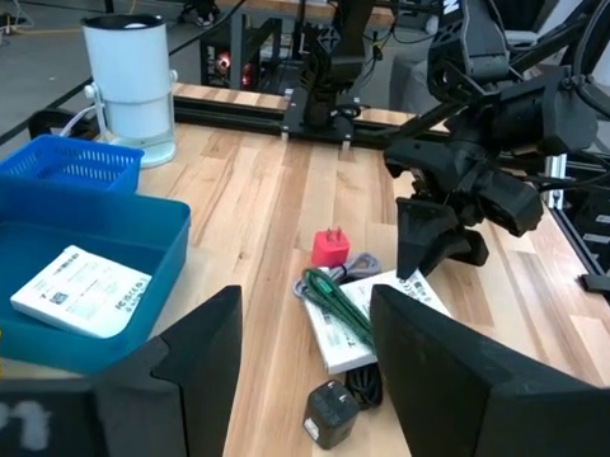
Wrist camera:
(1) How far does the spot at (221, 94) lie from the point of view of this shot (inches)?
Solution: 32.9 inches
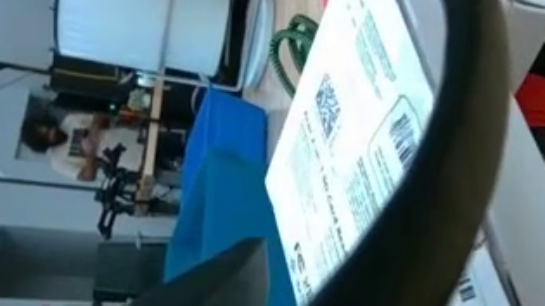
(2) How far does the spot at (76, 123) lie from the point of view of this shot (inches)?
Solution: 151.5 inches
